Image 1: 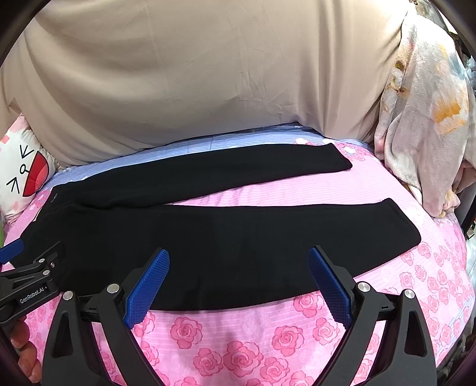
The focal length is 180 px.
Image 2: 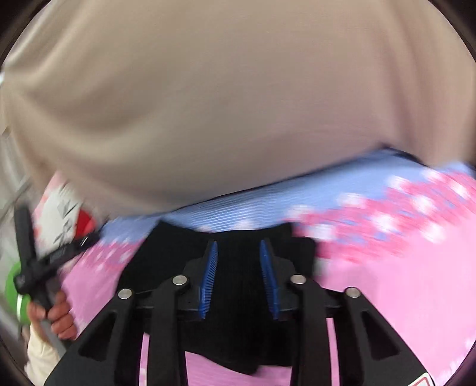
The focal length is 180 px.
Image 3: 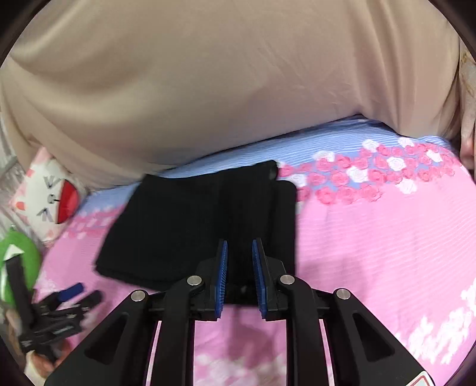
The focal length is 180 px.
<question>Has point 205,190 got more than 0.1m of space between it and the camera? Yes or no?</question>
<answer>yes</answer>
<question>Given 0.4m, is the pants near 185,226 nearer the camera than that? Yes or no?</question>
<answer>yes</answer>
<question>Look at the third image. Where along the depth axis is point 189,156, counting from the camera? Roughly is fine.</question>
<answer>From the look of it, point 189,156 is 0.39m from the camera.</answer>
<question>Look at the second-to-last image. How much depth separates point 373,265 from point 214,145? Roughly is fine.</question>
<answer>Along the viewing axis, point 214,145 lies beyond point 373,265 by 0.08m.</answer>
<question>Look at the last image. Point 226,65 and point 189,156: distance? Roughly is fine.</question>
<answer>Point 226,65 and point 189,156 are 0.22m apart.</answer>
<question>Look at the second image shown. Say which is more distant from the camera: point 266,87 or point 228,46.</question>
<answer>Given point 266,87 and point 228,46, the farther one from the lens is point 266,87.</answer>
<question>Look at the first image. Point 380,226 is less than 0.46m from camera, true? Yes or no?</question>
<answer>yes</answer>
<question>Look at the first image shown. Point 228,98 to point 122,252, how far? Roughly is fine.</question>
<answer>From point 228,98 to point 122,252 it is 0.39m.</answer>
